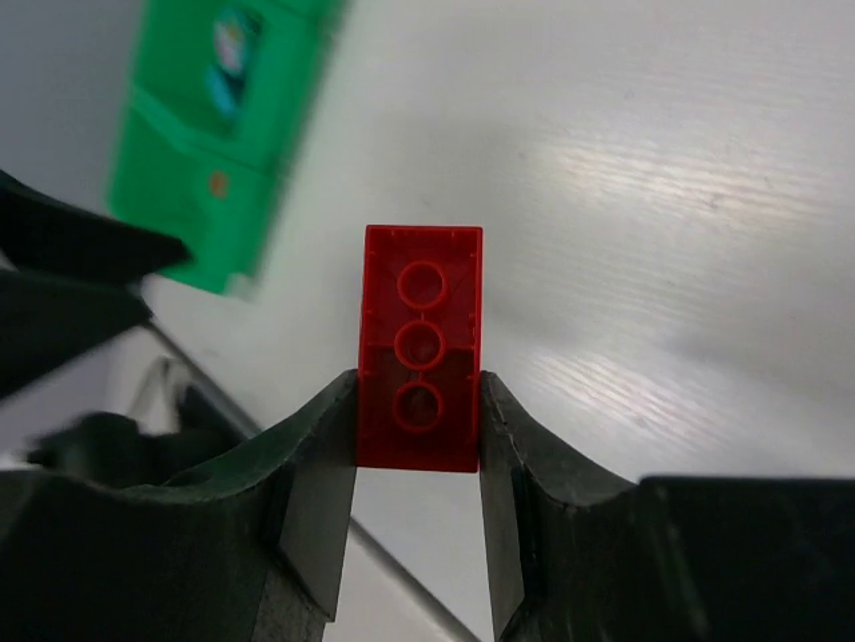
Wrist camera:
Q: How wide should I open the fingers to get around the bigger red lego located at x=420, y=340?
A: 31mm
Q: What's the overall length of the bigger red lego located at x=420, y=340?
A: 64mm
Q: How far into the scene is the bigger red lego located at x=420, y=340, counting from the camera?
A: 139mm
